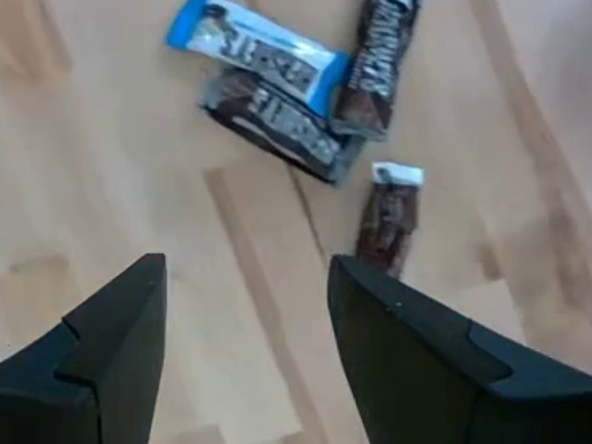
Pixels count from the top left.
Input: Report the depth value at the point at (589, 213). (Unit: mm)
Output: 303
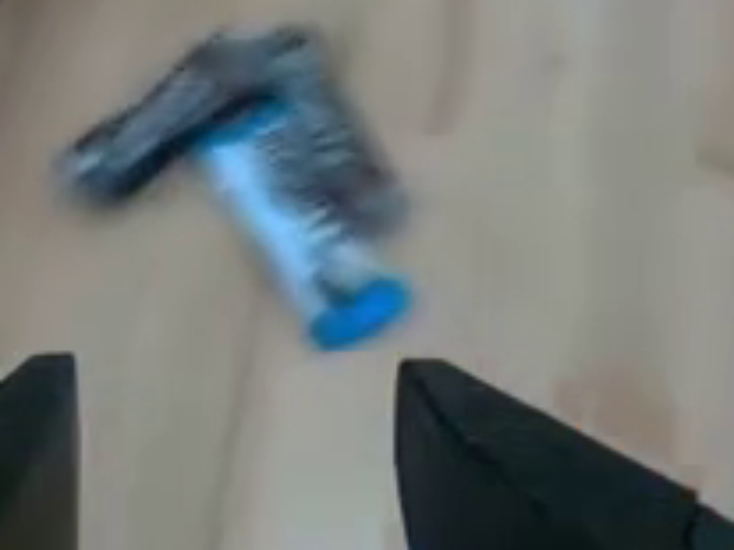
Input: Report the depth value at the point at (210, 62). (Unit: mm)
Output: 413
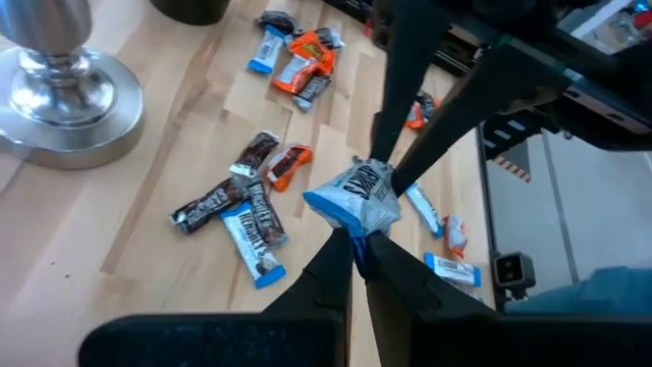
Input: Report the depth value at the point at (371, 163). (Unit: mm)
Output: 137
